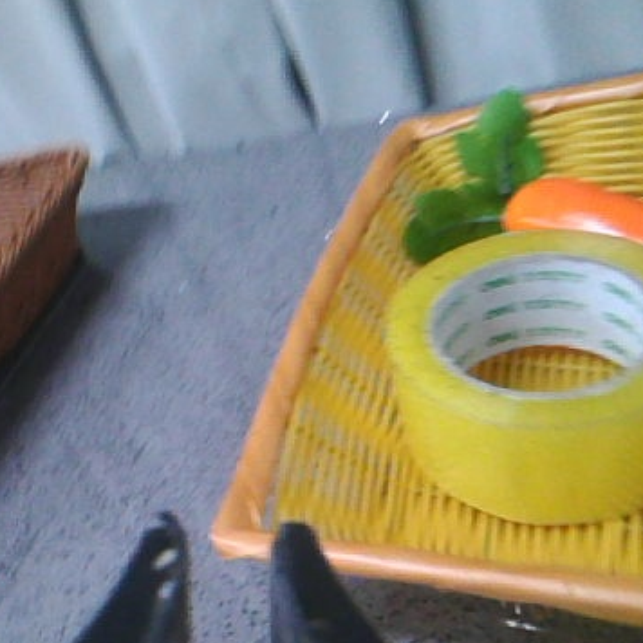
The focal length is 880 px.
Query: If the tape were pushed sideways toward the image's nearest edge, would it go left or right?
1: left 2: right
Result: 2
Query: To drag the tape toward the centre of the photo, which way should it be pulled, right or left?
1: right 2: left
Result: 2
